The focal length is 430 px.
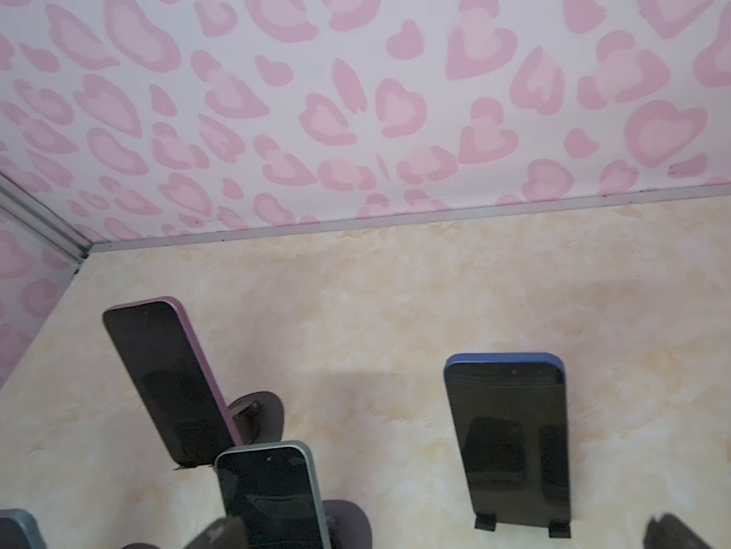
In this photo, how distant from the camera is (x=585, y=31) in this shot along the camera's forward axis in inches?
13.62

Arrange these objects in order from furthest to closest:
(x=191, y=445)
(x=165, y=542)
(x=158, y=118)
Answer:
1. (x=158, y=118)
2. (x=165, y=542)
3. (x=191, y=445)

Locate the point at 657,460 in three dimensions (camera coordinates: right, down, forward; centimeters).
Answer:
(22.4, 13.4, 28.5)

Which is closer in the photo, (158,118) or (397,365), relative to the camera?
(397,365)

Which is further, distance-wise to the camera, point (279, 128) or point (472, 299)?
point (279, 128)

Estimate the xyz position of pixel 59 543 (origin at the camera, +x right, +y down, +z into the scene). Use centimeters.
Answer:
(-30.4, 25.8, 48.1)

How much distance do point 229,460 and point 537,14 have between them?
0.41 meters

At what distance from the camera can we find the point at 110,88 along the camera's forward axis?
0.55 metres

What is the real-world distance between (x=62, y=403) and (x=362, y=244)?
1.378 ft

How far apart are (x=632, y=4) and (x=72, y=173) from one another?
28.74 inches

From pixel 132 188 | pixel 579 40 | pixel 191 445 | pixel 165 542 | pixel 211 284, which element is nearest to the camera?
pixel 579 40

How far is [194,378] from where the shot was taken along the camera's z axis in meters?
0.37

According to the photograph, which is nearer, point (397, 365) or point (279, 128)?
point (397, 365)

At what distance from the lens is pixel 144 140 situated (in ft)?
1.98

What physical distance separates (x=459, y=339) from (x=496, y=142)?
206 mm

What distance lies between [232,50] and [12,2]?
0.22 meters

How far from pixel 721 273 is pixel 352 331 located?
369mm

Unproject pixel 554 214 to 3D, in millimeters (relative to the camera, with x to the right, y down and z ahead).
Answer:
(215, -63, 452)

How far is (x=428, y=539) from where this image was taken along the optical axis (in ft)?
1.08

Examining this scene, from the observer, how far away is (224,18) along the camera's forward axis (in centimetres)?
44.5

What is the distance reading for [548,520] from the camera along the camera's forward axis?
0.905ft

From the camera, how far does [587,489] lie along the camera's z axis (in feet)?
0.97

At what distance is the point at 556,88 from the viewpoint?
38.9 centimetres
